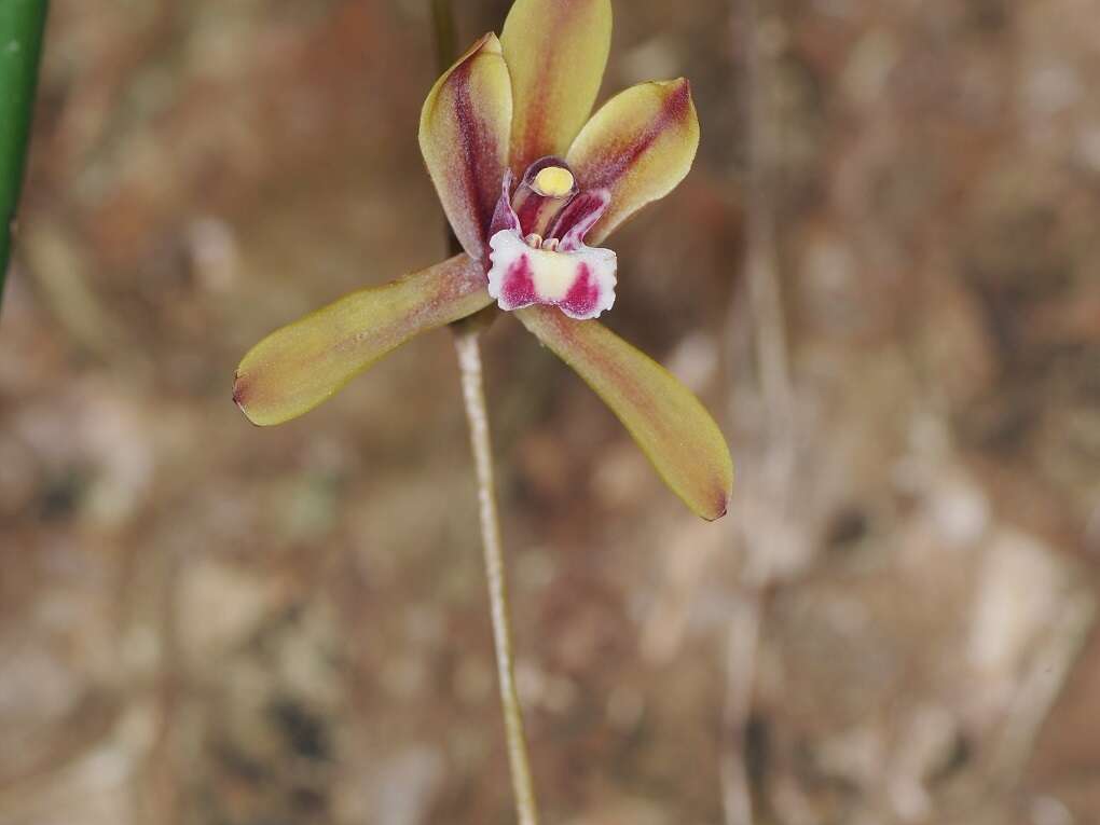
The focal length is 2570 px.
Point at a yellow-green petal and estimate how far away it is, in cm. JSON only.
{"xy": [351, 338], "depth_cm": 18.8}
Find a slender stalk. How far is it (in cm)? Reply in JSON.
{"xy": [504, 660], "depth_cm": 19.7}
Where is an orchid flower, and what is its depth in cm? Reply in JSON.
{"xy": [530, 227], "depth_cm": 19.2}
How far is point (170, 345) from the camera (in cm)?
28.5
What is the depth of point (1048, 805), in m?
0.26
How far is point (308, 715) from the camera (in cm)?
27.4
